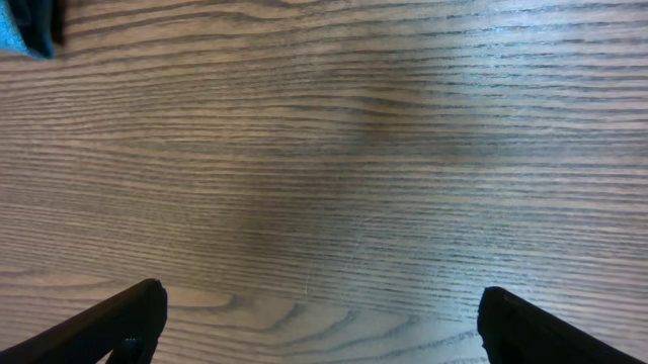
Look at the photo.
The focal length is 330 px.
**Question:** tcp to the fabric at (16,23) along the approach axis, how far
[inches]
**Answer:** 4 inches

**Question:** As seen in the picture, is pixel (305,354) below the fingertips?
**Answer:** Yes

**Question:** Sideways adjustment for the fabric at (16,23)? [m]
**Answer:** Left 0.14 metres

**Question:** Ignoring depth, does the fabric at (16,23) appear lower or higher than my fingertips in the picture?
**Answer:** Higher

